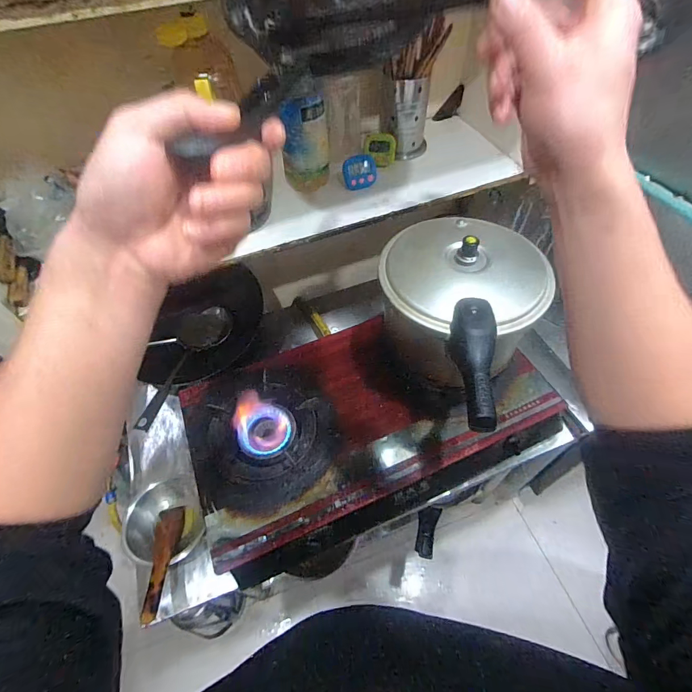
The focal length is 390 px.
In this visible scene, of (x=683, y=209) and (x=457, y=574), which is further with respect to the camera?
(x=457, y=574)

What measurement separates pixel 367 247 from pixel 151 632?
4.353ft

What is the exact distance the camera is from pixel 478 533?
1431 millimetres

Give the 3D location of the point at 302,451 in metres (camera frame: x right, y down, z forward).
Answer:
(-0.083, 0.200, 0.736)

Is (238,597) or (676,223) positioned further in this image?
(238,597)

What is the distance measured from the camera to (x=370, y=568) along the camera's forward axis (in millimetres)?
1330

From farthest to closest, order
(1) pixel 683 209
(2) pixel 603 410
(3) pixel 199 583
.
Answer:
(3) pixel 199 583, (1) pixel 683 209, (2) pixel 603 410

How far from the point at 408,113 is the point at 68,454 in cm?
84.3

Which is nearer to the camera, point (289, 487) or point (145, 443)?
point (289, 487)

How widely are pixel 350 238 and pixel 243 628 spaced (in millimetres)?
1292

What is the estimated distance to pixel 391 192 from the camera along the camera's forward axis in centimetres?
81.2

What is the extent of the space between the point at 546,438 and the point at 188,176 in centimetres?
80.4

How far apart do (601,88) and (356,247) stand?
1.02 m

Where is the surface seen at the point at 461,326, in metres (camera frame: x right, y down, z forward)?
(0.170, -0.029, 0.572)

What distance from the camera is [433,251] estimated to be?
26.61 inches

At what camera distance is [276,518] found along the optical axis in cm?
67.6

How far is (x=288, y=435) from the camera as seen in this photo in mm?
756

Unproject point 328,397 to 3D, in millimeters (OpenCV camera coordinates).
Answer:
(-35, 104, 784)

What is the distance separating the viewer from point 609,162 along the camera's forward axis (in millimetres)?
239

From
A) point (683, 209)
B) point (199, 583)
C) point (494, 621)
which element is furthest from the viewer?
point (494, 621)

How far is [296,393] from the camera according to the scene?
79.5 centimetres

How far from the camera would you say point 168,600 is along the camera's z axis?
0.66 m

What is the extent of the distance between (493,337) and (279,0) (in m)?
0.46
